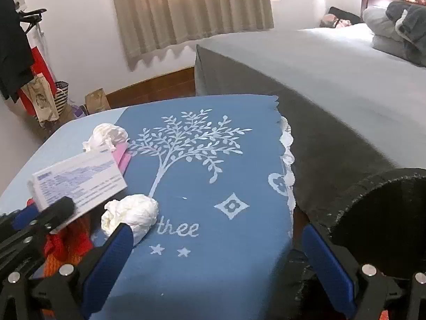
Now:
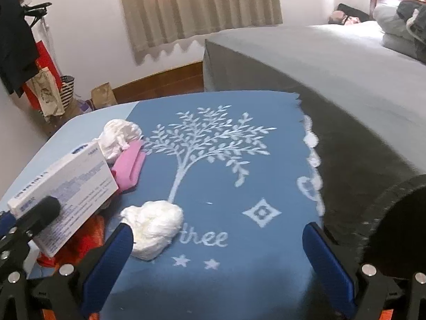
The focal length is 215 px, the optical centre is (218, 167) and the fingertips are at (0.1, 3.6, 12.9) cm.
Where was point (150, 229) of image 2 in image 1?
[127, 218]
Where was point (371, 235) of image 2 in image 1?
[334, 226]
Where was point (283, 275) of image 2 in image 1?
[249, 264]
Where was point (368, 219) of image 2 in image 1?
[332, 210]
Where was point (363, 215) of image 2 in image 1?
[328, 208]
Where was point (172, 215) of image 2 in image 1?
[147, 206]
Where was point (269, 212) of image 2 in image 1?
[238, 205]
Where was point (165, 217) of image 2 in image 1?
[140, 207]
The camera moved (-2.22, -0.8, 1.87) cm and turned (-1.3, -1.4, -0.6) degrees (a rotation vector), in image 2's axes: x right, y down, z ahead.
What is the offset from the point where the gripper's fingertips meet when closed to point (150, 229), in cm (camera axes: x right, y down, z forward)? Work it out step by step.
In image 1: (127, 218)
Lens distortion: too large to triangulate
Depth by eye ≈ 15.4 cm
Right of the camera ≈ -5.3 cm
Down from the camera ≈ 4.8 cm
From the fingertips = (right, down, depth) - fingertips = (-5.3, 4.8, 15.4) - (0.1, 3.6, 12.9) = (-5.4, 1.2, 2.5) cm
Between the fingers? no
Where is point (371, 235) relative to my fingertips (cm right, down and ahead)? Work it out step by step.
In image 1: (334, 226)
Lens distortion: too large to triangulate
Depth by eye ≈ 13.1 cm
Right of the camera ≈ 11.9 cm
Down from the camera ≈ 5.3 cm
From the fingertips = (right, down, depth) - fingertips = (11.9, 5.3, 13.1) - (0.1, 3.6, 12.9) = (11.8, 1.7, 0.2) cm
Between the fingers? no
